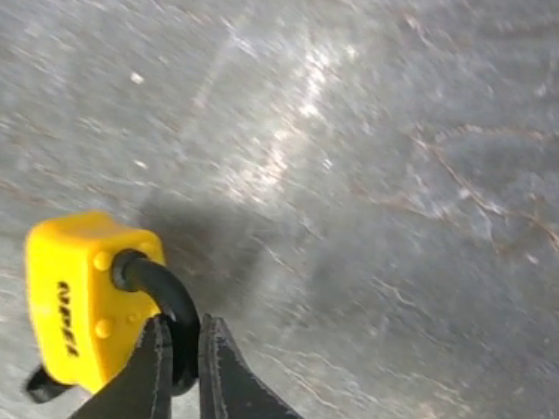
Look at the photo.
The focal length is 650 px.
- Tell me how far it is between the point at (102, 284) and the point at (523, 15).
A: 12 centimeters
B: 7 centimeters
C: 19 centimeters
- A: 12 centimeters
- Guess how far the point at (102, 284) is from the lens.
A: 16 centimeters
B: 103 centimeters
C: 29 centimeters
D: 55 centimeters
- A: 16 centimeters
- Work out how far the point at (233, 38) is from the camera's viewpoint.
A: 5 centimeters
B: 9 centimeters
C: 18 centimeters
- C: 18 centimeters
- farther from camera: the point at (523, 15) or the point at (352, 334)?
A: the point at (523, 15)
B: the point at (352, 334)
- B: the point at (352, 334)
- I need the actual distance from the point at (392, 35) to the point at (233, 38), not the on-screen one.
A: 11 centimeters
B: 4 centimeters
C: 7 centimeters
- B: 4 centimeters
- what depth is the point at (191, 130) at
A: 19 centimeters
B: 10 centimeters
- A: 19 centimeters
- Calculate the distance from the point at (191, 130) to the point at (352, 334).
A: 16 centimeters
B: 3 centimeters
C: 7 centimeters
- C: 7 centimeters
